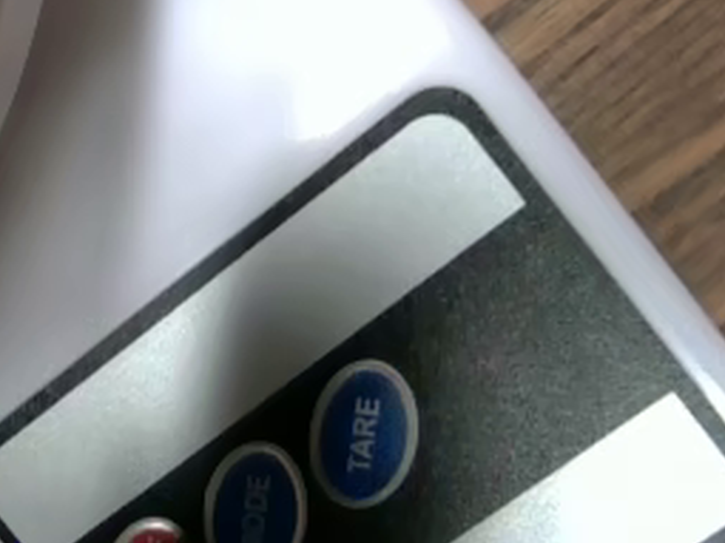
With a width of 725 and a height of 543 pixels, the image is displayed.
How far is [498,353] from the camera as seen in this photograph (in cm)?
9.7

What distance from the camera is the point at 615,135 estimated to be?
0.116 metres

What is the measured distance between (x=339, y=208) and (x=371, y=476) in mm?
28

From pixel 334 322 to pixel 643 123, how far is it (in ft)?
0.151

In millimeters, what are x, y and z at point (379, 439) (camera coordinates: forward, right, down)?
(98, 1, 17)

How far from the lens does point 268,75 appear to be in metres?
0.093

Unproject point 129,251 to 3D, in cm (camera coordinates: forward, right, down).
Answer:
(9.3, -2.4, -0.2)

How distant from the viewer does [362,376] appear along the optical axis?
3.81 inches

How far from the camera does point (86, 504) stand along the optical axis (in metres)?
0.096

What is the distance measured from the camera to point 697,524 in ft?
0.331

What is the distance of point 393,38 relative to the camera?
94 mm

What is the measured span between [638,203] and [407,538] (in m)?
0.048

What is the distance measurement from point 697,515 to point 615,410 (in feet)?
0.045

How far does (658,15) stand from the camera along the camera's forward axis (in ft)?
0.380

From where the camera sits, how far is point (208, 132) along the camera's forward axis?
0.093m

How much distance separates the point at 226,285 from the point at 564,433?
1.47 inches

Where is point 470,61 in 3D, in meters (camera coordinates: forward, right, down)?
(0.095, 0.010, -0.021)

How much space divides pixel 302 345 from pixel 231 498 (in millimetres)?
18
